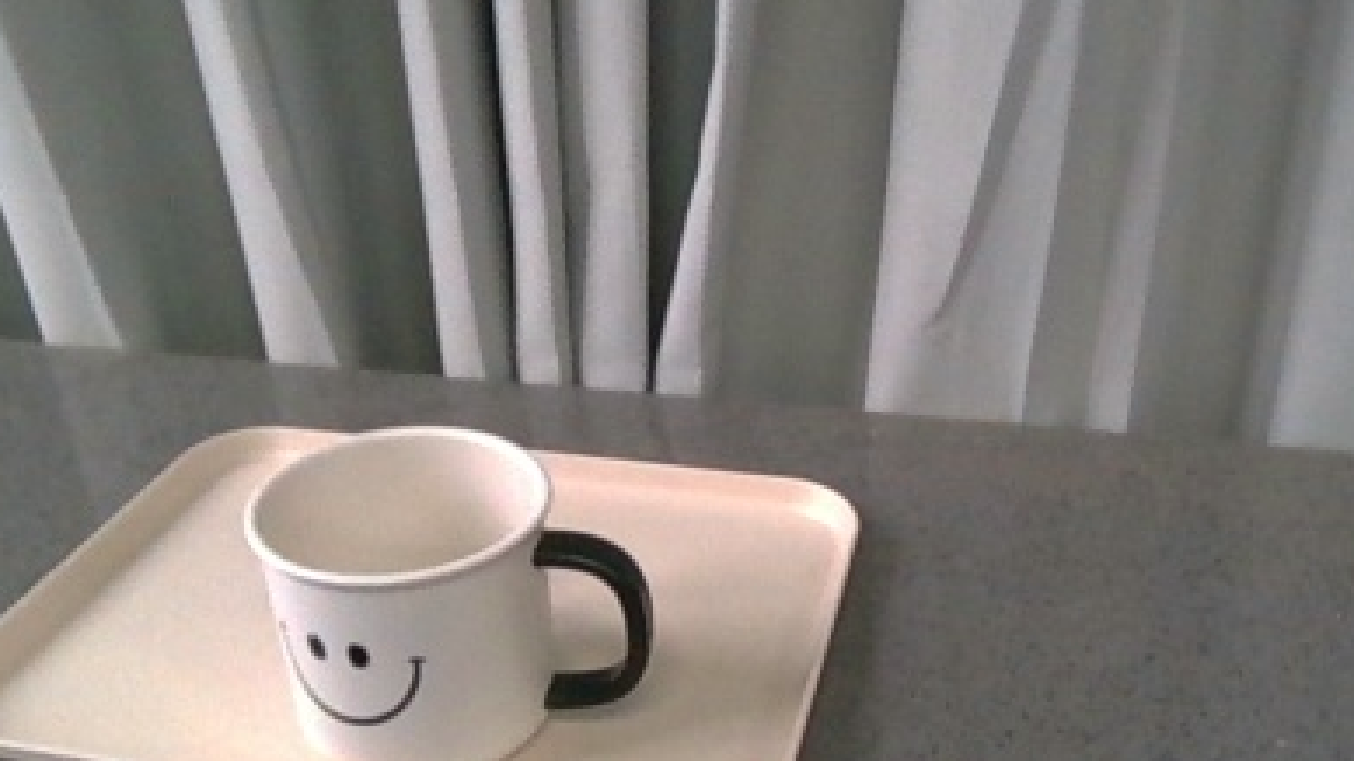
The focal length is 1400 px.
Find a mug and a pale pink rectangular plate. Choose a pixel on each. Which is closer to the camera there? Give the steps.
Mug: at (406, 685), depth: about 42.2 cm
Pale pink rectangular plate: at (134, 668), depth: about 50.9 cm
Compare the depths: 42.2 < 50.9
Answer: mug
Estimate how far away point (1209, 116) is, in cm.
57.8
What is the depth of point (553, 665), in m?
0.471
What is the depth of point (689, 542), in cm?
58.1
